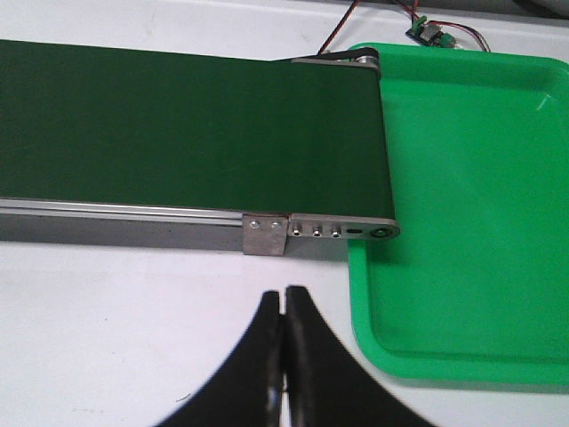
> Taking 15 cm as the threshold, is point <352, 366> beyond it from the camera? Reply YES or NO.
NO
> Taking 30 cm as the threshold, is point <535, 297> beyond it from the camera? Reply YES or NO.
YES
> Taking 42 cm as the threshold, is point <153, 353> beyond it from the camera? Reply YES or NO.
NO
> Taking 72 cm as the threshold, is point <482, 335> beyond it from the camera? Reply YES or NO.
NO
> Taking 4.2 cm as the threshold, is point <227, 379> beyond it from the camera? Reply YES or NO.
YES
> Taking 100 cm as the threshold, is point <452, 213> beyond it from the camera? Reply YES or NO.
NO
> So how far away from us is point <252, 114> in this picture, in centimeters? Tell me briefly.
Roughly 34.6 cm from the viewpoint.
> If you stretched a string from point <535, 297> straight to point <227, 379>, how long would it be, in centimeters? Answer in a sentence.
I get 36.0 cm.
